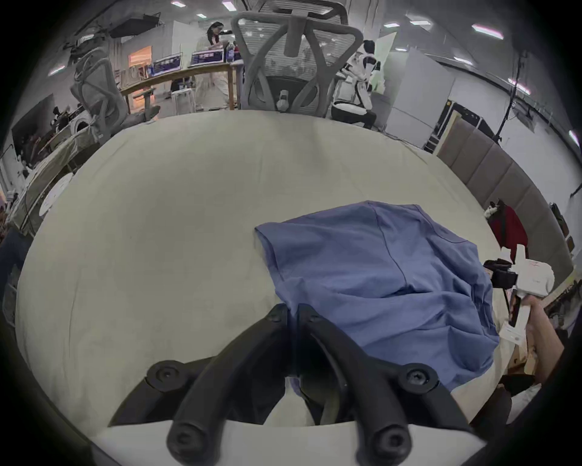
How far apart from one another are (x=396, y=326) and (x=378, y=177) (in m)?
0.384

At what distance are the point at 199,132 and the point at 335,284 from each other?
23.27 inches

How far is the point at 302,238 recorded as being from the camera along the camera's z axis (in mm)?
229

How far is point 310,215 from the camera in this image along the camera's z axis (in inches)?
10.60

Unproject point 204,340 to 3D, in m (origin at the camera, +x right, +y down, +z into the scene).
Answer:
(-0.093, 0.115, 0.146)

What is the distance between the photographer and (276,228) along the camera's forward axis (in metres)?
0.239

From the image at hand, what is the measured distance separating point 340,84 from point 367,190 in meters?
3.388

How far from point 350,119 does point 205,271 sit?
9.409ft

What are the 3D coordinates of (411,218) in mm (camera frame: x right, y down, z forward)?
(243, -30, 294)

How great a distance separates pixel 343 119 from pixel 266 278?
2849 mm

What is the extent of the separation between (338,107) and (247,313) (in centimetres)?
292.1

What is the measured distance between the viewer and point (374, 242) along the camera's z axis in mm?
231

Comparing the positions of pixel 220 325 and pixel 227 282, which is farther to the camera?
pixel 227 282

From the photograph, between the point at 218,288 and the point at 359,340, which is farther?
the point at 218,288

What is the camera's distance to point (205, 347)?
0.142 meters

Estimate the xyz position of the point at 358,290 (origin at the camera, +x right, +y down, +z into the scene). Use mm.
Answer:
(75, 64, 178)

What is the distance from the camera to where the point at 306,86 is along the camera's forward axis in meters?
0.608

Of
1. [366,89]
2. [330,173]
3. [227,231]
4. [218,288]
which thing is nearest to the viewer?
[218,288]

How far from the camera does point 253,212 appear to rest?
26.8 cm

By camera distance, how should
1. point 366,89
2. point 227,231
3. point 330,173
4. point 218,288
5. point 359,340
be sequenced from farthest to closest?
point 366,89
point 330,173
point 227,231
point 218,288
point 359,340

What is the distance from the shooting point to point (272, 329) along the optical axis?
8.1 cm

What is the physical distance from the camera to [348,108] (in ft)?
6.861

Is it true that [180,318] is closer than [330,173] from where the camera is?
Yes
